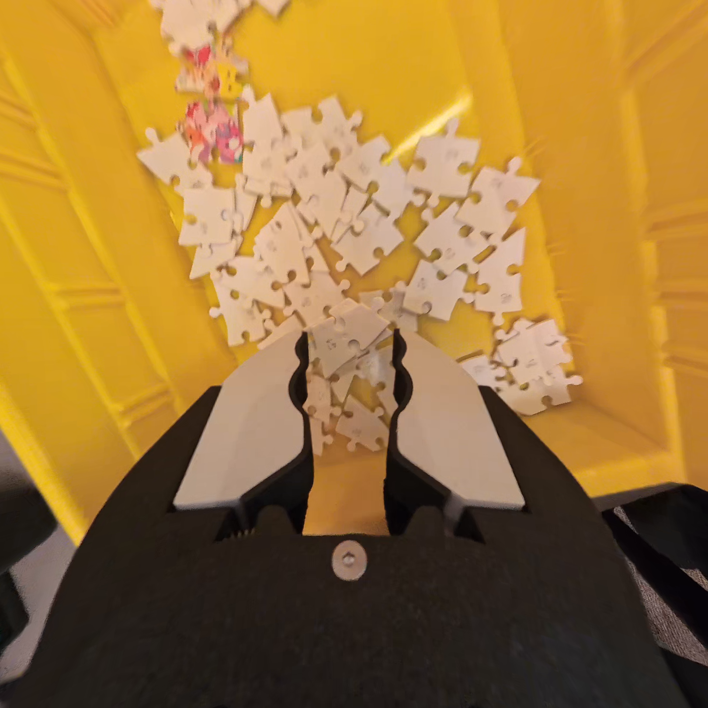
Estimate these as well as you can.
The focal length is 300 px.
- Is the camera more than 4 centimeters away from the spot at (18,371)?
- yep
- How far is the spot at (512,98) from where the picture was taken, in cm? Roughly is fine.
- approximately 14 centimeters
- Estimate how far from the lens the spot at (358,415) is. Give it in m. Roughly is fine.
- approximately 0.18 meters
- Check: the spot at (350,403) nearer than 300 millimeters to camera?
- yep
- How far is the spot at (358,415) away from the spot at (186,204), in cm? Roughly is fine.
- approximately 15 centimeters
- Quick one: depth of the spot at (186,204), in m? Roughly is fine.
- approximately 0.16 meters
